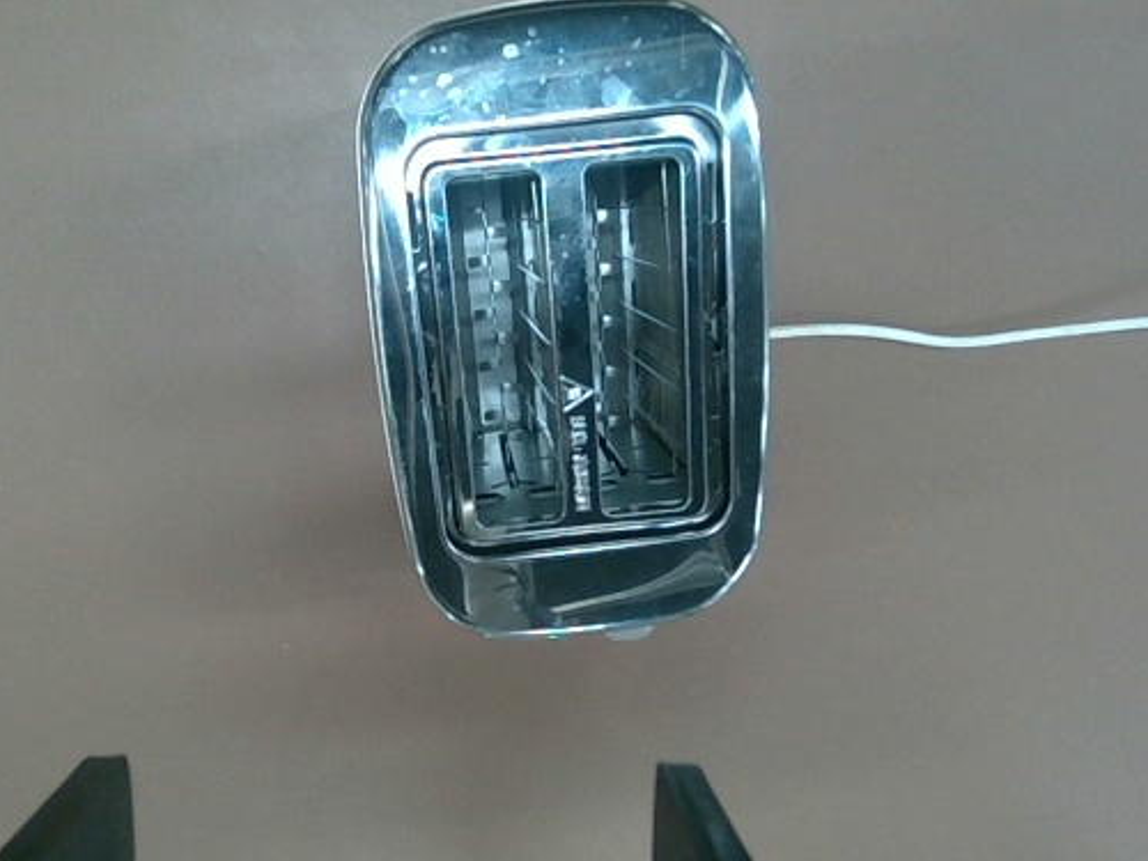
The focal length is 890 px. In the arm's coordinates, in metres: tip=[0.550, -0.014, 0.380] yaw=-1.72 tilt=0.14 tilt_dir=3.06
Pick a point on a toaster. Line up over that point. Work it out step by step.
Toaster: pixel (565, 53)
Going straight down, the gripper lands at: (423, 483)
Error right in the picture ≈ 0.055 m
Error up in the picture ≈ 0.160 m
Picture right, in the arm's axes = (cos(yaw), sin(yaw)) = (cos(-1.72), sin(-1.72)) = (-0.149, -0.989)
Picture up, in the arm's axes = (-sin(yaw), cos(yaw)) = (0.989, -0.149)
Move = error right · picture right + error up · picture up = 0.055 · (-0.149, -0.989) + 0.160 · (0.989, -0.149) = (0.150, -0.078) m
New position = tip + move = (0.550, -0.014) + (0.150, -0.078) = (0.700, -0.092) m
Length of the move = √(0.150² + (-0.078)²) = 0.169 m
Lined up to begin with (within 0.02 m)? 0.169 ≥ 0.02, so no
